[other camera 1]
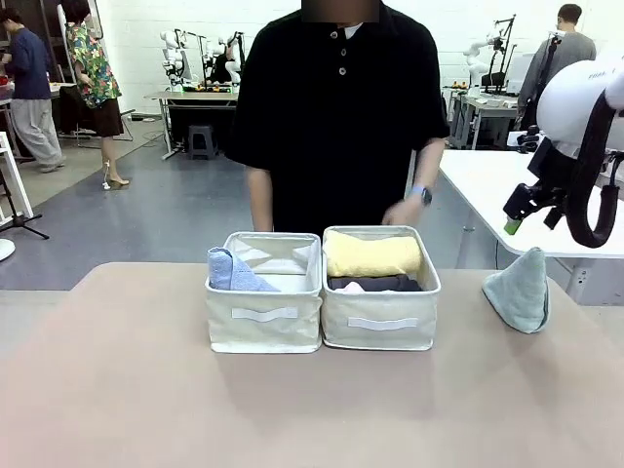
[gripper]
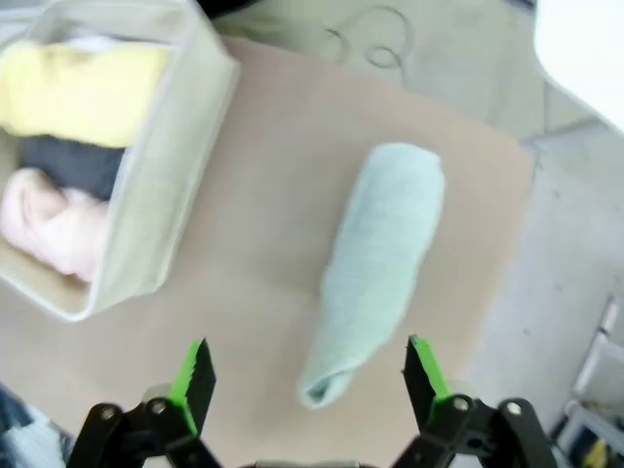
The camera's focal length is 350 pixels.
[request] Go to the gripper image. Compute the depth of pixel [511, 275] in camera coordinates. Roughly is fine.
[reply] 1323 mm.
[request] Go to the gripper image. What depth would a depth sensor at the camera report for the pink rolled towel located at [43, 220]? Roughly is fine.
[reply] 284 mm.
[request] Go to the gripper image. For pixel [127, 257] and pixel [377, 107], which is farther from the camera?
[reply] Pixel [377, 107].
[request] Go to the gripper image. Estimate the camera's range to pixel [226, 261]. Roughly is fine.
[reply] 376 mm.
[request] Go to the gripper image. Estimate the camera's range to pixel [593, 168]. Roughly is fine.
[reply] 1273 mm.
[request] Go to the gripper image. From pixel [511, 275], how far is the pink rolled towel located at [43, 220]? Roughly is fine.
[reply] 1526 mm.
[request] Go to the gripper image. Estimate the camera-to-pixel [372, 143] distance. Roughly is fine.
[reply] 366 mm.
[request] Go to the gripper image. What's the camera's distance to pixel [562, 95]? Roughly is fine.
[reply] 1240 mm.
